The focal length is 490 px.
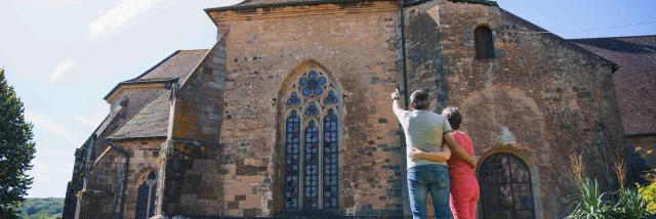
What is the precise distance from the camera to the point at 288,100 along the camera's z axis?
525 inches

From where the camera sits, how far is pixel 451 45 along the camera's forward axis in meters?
11.4

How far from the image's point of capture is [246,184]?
12422 mm

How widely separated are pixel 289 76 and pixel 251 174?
114 inches

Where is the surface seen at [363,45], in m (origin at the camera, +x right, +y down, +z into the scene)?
(0.96, -1.75, 13.23)

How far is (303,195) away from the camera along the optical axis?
12.4 m

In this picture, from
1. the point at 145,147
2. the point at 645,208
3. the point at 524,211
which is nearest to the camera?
the point at 645,208

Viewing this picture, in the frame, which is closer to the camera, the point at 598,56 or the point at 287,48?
the point at 598,56

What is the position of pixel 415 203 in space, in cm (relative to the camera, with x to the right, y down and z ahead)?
(79, 84, 436)

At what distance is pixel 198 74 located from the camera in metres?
12.9

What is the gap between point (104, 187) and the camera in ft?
48.9

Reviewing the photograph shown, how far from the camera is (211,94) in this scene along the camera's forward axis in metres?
13.1

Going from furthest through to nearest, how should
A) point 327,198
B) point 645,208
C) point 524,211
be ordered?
point 327,198
point 524,211
point 645,208

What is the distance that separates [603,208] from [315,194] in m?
7.30

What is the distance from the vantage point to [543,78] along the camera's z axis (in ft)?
36.1

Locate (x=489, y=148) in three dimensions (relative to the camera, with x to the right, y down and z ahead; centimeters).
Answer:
(348, 85, 1048)

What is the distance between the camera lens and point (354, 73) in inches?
511

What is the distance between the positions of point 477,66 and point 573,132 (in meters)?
2.51

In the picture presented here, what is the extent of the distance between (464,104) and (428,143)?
21.9 ft

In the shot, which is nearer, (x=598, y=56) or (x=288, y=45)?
(x=598, y=56)

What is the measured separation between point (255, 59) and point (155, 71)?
10.2 metres

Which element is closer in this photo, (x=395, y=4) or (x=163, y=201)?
(x=163, y=201)

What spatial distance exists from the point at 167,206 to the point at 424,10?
7.88m
